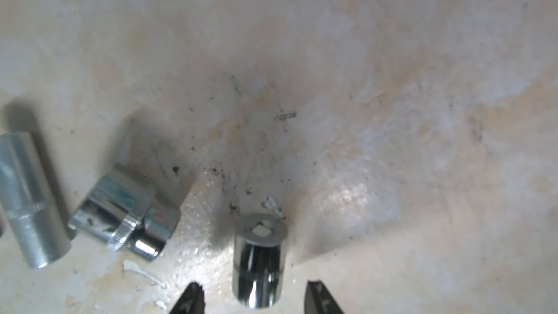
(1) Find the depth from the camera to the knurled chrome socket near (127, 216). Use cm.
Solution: I'd estimate 8.5cm.
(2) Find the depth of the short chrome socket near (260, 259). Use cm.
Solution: I'd estimate 8.8cm.
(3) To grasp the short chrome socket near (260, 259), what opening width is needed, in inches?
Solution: Maybe 0.7in.
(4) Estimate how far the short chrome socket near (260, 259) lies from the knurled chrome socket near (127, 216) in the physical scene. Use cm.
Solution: About 4.6cm.
